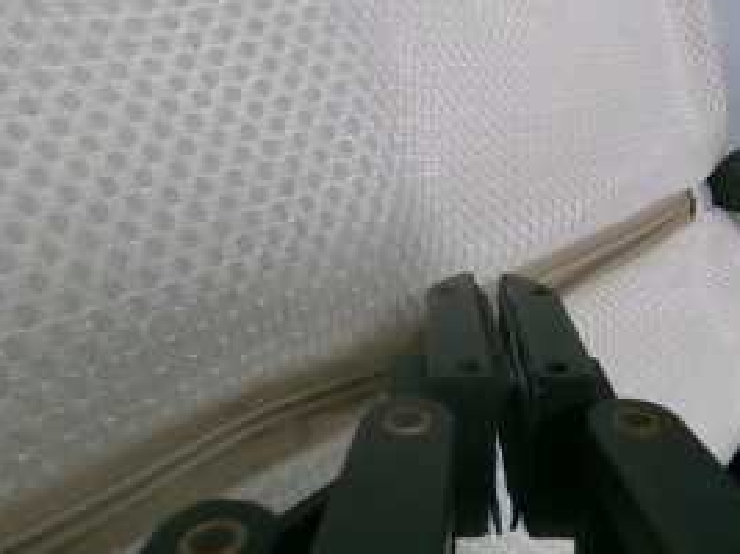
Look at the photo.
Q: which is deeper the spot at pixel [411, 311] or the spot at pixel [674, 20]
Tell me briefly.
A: The spot at pixel [674, 20] is further.
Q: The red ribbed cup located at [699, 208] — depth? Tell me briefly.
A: There isn't a red ribbed cup in this view.
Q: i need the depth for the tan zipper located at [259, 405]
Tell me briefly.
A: 92 millimetres.
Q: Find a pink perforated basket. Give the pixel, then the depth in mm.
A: I can't see the pink perforated basket here.
